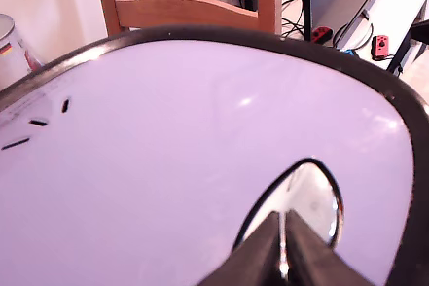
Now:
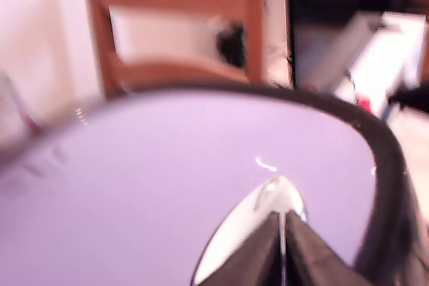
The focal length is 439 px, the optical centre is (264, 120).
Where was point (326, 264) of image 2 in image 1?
on the gripper
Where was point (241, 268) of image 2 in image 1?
on the gripper
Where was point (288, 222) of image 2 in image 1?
on the gripper
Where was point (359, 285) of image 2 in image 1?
on the gripper
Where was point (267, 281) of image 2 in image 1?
on the gripper
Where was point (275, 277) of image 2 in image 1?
on the gripper
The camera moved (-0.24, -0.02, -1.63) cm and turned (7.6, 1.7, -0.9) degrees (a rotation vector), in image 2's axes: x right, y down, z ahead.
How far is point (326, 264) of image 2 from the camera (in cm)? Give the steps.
Match in image 1: it moves with the camera, so can't triangulate
Depth ≈ 9.6 cm
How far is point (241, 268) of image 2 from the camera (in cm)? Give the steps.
Match in image 1: it moves with the camera, so can't triangulate
Depth ≈ 9.5 cm
